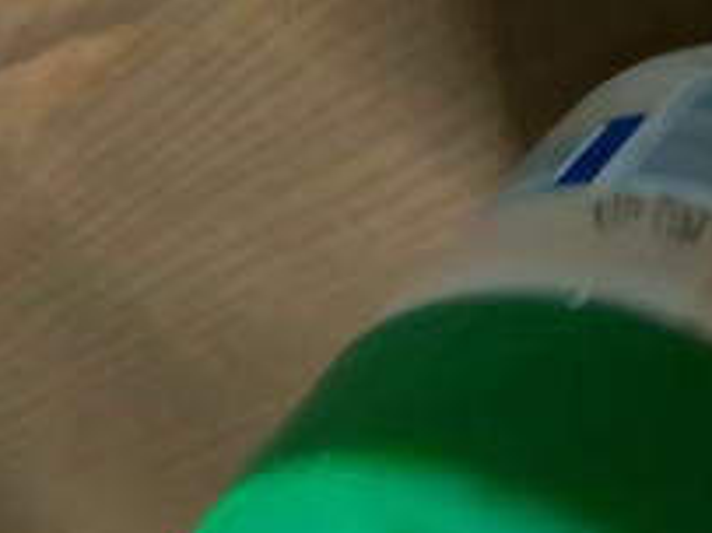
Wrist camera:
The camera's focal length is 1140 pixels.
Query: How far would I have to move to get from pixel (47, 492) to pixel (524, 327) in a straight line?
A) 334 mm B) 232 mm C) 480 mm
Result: B) 232 mm
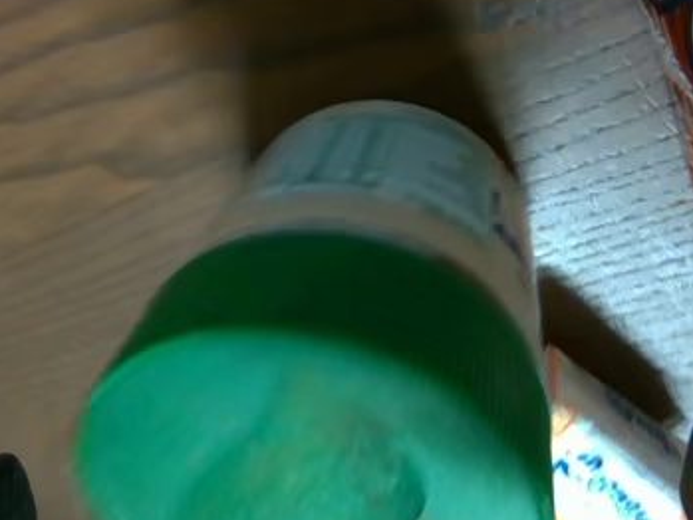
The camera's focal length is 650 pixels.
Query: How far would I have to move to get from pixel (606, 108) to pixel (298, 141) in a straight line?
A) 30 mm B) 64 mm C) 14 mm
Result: B) 64 mm
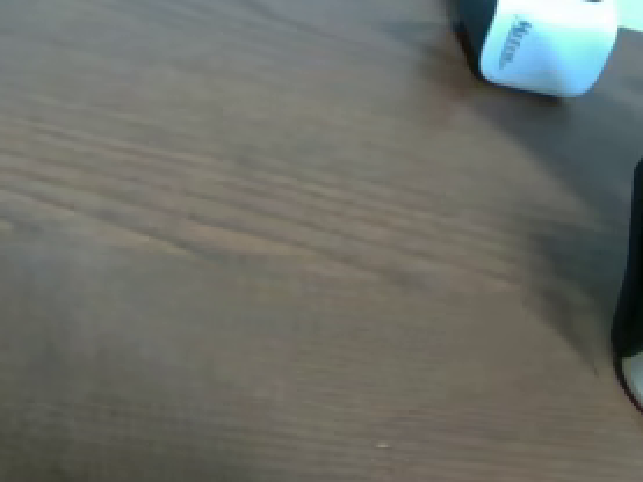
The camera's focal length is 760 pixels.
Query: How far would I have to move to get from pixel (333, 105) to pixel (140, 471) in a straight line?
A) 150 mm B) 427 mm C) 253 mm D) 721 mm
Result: C) 253 mm
